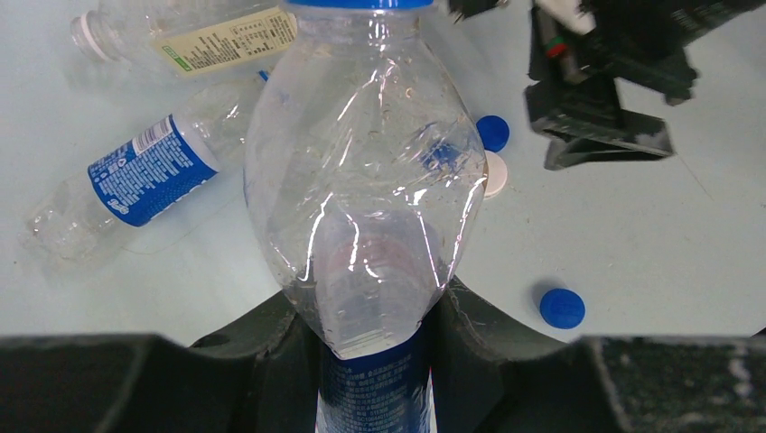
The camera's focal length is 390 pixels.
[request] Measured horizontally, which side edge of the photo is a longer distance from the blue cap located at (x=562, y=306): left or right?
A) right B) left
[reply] B
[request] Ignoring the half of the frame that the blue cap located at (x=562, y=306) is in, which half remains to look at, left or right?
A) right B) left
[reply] B
